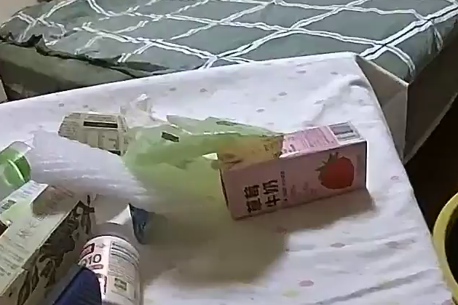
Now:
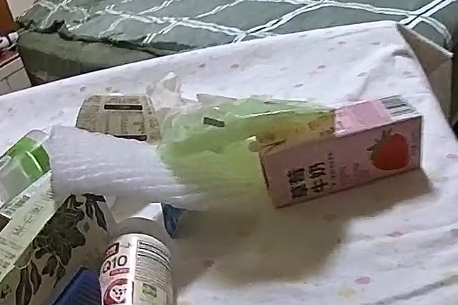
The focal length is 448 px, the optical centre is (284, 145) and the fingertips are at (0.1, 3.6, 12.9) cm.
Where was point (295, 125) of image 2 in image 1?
[250, 146]
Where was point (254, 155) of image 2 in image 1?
[215, 172]
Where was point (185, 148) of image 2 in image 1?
[148, 161]
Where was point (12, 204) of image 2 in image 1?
out of view
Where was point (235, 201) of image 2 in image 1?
[198, 211]
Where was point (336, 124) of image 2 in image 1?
[287, 146]
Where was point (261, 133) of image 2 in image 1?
[220, 152]
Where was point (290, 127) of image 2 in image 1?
[246, 147]
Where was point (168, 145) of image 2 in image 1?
[133, 157]
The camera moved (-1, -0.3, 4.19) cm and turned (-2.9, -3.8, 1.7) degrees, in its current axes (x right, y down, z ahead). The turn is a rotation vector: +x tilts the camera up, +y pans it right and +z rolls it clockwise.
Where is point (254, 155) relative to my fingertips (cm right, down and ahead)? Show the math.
Same point in image 1: (215, 172)
Lens distortion: small
Without the rotation = (215, 172) rotated by (2.9, 3.8, -1.7) degrees = (246, 151)
Shift in x = 246 - 254 = -8 px, too small to triangulate
Depth ≈ 32.5 cm
Right of the camera = (x - centre x) * depth / focal length = (254 - 284) * 32.5 / 448 = -2.2 cm
Down from the camera = (y - centre y) * depth / focal length = (155 - 145) * 32.5 / 448 = 0.7 cm
Offset = (right, down, depth) - fingertips = (-2.2, 0.7, 32.5) - (0.1, 3.6, 12.9) = (-2.3, -2.9, 19.6) cm
Between the fingers? no
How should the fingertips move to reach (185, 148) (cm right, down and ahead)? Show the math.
Same point in image 1: (148, 161)
Lens distortion: small
Without the rotation = (148, 161) rotated by (2.9, 3.8, -1.7) degrees = (180, 142)
Shift in y = 142 - 148 = -6 px, too small to triangulate
Depth ≈ 31.0 cm
Right of the camera = (x - centre x) * depth / focal length = (185 - 284) * 31.0 / 448 = -6.9 cm
Down from the camera = (y - centre y) * depth / focal length = (148 - 145) * 31.0 / 448 = 0.2 cm
Offset = (right, down, depth) - fingertips = (-6.9, 0.2, 31.0) - (0.1, 3.6, 12.9) = (-7.0, -3.4, 18.1) cm
Between the fingers? no
